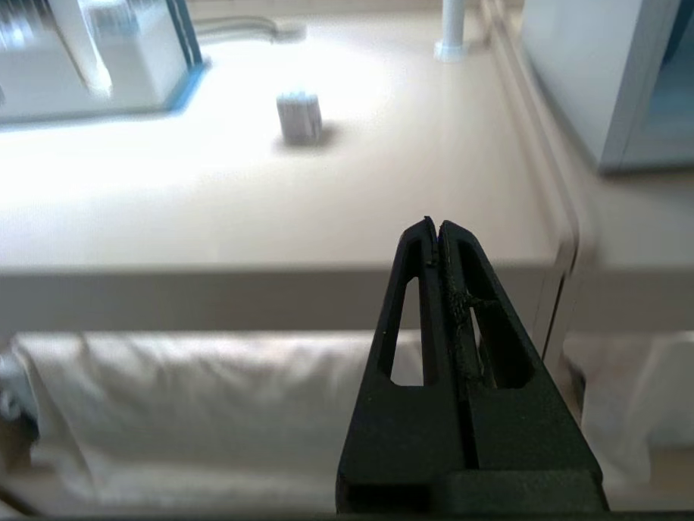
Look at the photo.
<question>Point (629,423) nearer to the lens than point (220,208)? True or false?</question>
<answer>false</answer>
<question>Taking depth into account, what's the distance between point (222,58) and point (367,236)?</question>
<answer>about 54.5 cm</answer>
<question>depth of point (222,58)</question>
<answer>about 83.4 cm</answer>
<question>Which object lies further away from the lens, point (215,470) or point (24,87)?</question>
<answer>point (215,470)</answer>
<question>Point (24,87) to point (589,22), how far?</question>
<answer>about 67.8 cm</answer>
